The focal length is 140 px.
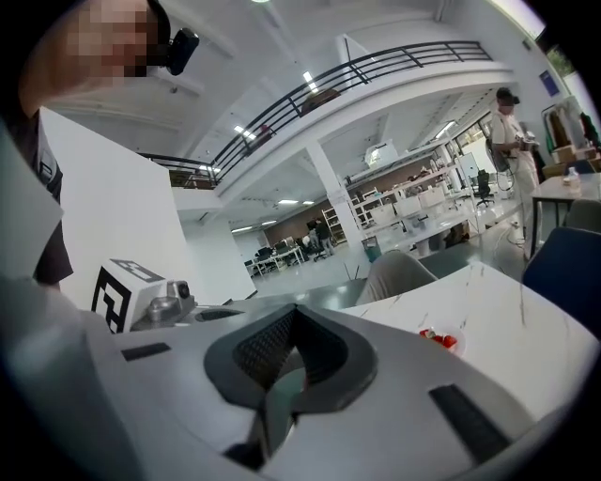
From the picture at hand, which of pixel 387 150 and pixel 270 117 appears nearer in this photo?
pixel 387 150

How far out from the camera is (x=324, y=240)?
497.6 centimetres

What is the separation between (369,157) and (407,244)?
59.09 inches

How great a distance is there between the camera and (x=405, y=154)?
159.9cm

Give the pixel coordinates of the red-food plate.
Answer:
[441,340]

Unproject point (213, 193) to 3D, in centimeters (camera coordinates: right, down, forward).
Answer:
(-198.2, -99.1, 288.3)

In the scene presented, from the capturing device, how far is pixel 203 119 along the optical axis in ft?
8.90

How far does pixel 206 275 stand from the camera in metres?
3.30

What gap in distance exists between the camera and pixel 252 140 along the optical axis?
266.0 cm

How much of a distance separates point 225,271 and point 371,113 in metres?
4.91

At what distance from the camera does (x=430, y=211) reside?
1.65 m

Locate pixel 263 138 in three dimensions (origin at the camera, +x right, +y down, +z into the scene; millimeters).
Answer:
(-780, -2095, 2606)

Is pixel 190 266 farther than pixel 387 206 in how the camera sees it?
No

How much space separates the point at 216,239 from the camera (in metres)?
3.95

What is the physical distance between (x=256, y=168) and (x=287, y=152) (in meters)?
0.68

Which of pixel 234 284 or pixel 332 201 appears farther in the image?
pixel 234 284

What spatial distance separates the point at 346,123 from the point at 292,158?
104.0 centimetres

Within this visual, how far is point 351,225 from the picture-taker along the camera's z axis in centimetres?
203.8
